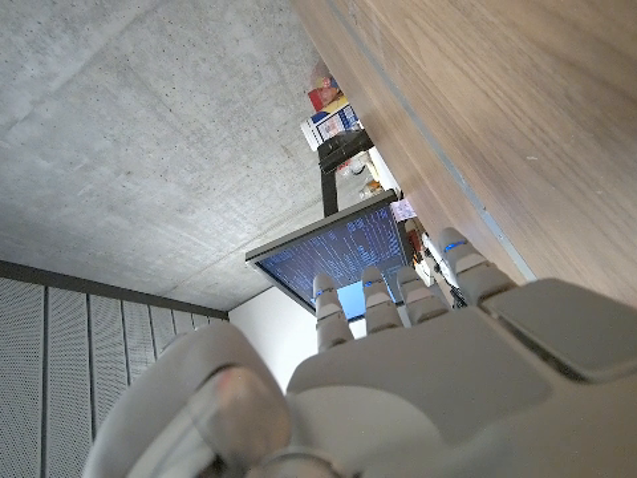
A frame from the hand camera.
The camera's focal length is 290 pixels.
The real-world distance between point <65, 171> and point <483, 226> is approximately 137.1 centimetres.
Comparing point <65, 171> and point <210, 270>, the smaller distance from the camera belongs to point <65, 171>.
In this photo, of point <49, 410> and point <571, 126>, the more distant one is point <49, 410>.
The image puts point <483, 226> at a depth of 28.9 centimetres.
